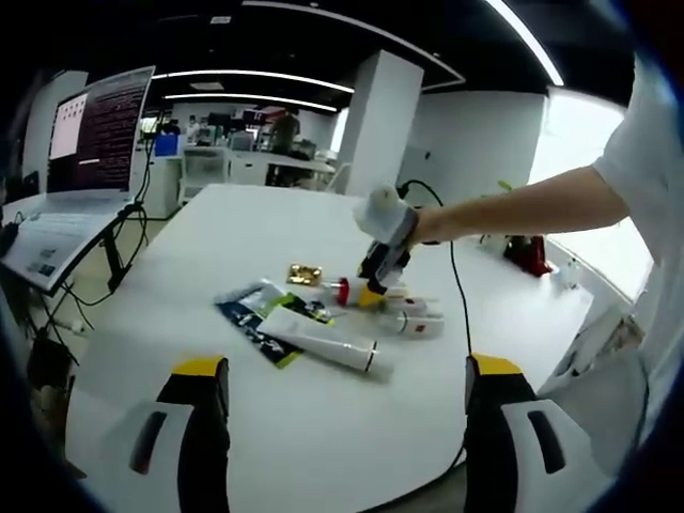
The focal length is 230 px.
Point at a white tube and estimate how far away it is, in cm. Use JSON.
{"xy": [326, 341], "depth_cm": 27.8}
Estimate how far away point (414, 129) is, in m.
3.53
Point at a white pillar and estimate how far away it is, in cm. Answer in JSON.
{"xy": [388, 80], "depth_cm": 230.4}
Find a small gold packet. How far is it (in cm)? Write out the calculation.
Position in the image: (300, 275)
Edges: (288, 273), (321, 277)
Size in pixels = √((321 - 288)² + (277 - 273)²) = 33 px
Actual size ≈ 6.6 cm
Distance = focal length × actual size / size in pixels = 230 × 6.6 / 33 = 46.0 cm
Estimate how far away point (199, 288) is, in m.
0.33
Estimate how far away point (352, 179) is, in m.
2.91
